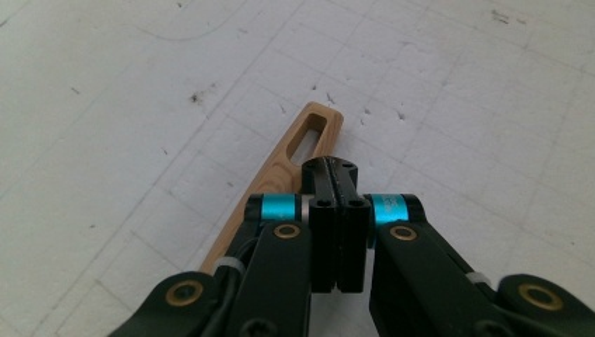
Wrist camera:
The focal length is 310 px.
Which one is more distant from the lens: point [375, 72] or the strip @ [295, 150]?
point [375, 72]
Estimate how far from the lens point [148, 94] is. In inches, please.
about 5.4 inches
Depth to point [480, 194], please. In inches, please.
about 4.6 inches
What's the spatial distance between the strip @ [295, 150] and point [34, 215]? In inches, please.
about 4.2 inches
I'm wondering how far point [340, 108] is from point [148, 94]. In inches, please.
about 3.4 inches
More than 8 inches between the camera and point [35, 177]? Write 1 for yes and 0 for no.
0
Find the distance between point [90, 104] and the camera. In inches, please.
about 5.4 inches
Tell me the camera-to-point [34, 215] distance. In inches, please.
about 4.7 inches
